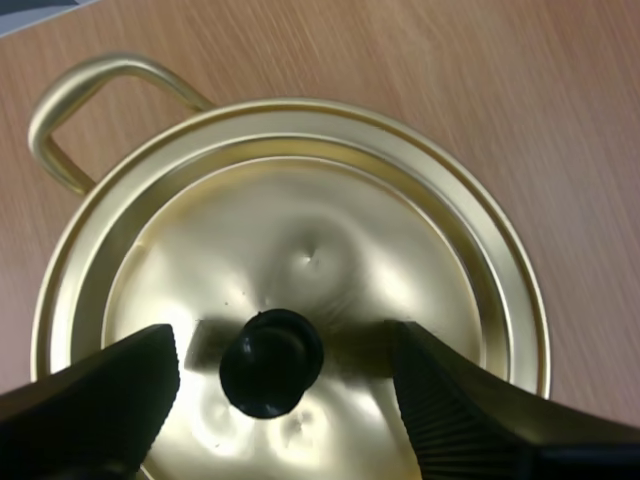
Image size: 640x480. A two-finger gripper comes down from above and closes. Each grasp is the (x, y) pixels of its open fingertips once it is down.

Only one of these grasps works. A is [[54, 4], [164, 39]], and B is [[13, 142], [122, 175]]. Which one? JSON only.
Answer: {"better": "B", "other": "misses"}

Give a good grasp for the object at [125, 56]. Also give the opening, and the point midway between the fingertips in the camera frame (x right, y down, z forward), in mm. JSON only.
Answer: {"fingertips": [[33, 57], [104, 149]], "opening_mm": 66, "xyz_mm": [-137, -72, 205]}

